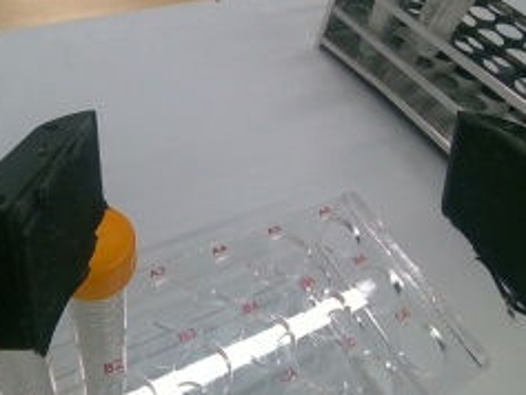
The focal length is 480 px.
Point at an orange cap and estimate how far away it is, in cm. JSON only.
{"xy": [114, 254], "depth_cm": 11.2}
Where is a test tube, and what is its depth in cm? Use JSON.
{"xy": [98, 302], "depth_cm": 11.6}
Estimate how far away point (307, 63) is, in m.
0.393
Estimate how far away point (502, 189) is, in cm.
8.4
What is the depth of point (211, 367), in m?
0.149
